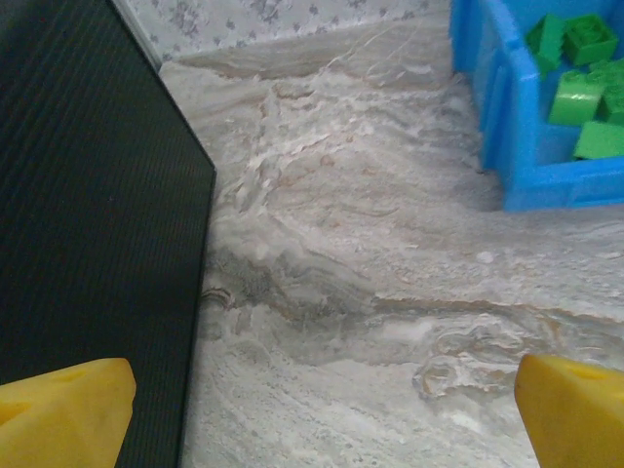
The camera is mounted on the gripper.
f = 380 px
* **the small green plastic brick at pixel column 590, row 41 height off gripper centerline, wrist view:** 82 millimeters up
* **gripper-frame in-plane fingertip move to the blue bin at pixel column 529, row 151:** 129 millimeters right / 17 millimeters up
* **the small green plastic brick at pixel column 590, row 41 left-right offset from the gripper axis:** 243 millimeters right
